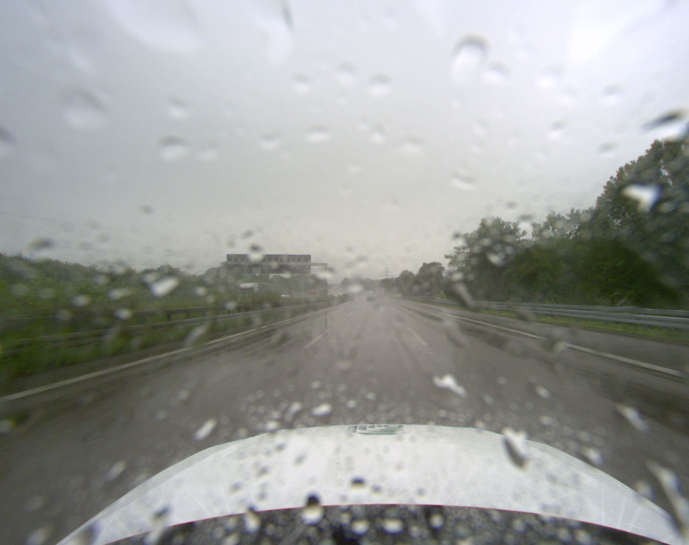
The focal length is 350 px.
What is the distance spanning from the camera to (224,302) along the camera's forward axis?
2122 centimetres

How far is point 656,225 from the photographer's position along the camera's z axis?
26.5 meters

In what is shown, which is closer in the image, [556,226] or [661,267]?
[661,267]

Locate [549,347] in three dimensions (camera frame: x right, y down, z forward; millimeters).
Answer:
(5660, 2024, 9020)

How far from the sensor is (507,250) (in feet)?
171

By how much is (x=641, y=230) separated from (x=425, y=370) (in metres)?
27.6

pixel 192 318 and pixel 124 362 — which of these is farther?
pixel 192 318

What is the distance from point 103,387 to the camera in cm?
938

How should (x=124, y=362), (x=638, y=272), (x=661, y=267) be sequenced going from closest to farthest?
1. (x=124, y=362)
2. (x=661, y=267)
3. (x=638, y=272)

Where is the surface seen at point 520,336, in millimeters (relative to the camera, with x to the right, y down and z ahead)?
(6149, 2201, 11488)

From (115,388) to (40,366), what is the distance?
233 centimetres

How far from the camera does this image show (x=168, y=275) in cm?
7801

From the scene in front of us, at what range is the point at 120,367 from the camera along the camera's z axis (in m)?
8.00

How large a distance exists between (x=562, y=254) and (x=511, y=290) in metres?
11.3

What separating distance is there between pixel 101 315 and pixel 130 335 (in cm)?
100

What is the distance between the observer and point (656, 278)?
955 inches

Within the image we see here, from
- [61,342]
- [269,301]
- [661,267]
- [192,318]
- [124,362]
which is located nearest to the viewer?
[61,342]

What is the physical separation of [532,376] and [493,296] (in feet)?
135

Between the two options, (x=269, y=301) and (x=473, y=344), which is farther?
(x=269, y=301)

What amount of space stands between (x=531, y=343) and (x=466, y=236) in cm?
5856

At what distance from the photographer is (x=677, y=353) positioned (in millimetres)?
7566

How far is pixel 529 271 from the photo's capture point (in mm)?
41539

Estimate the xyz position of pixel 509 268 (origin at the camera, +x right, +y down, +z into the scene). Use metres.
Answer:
(25.15, -0.48, 50.80)
